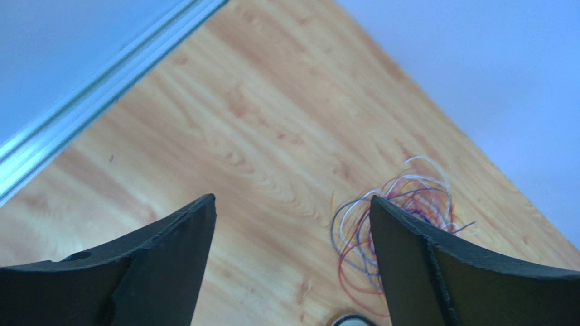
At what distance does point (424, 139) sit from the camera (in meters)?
0.530

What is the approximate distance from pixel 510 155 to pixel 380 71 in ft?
1.000

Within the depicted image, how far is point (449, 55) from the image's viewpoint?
1.548 ft

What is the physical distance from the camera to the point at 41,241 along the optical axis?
288mm

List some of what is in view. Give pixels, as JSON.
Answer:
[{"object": "cables", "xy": [360, 240]}]

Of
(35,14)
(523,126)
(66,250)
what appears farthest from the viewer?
(523,126)

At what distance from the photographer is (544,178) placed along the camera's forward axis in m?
0.559

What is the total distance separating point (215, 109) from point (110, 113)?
12.0cm

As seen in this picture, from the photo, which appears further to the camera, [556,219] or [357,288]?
[556,219]

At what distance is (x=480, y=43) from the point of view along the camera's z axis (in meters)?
0.431

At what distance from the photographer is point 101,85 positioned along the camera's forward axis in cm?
33.0

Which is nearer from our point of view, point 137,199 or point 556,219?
point 137,199

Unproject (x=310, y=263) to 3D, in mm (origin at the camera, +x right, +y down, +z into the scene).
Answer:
(22, 132, 397)

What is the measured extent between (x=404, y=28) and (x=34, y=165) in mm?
531

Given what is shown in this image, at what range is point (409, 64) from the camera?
52.5 centimetres

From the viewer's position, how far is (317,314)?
0.388 meters

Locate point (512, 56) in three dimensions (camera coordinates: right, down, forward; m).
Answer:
(0.316, -0.159, 0.422)

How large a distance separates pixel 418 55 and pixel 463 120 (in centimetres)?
16.1
